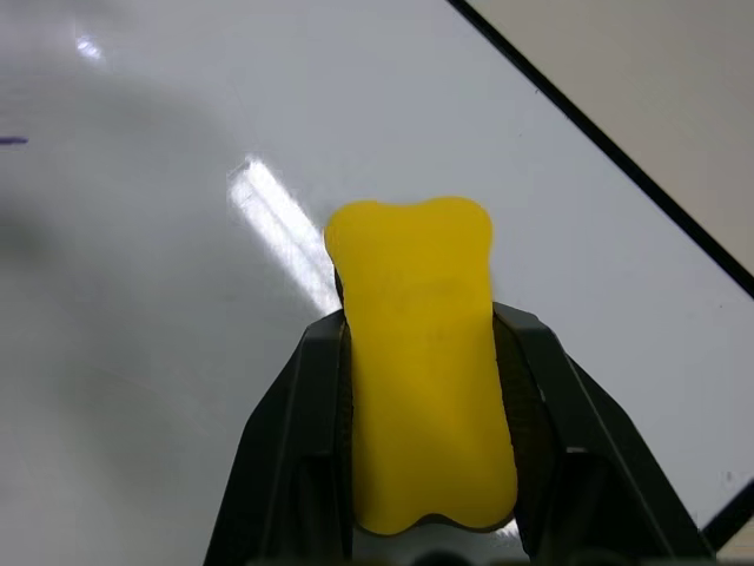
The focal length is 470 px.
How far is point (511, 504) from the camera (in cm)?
7.4
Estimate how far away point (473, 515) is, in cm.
7.4
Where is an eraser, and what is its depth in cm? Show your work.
Pixel: (423, 355)
Edge pixels: (405, 205), (436, 514)
Size in the image = √((436 - 405)² + (514 - 205)²) = 311 px
Actual size ≈ 6.0 cm
Depth = focal length × actual size / size in the image = 470 × 6.0 / 311 = 9.1 cm
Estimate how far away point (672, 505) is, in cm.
5.7
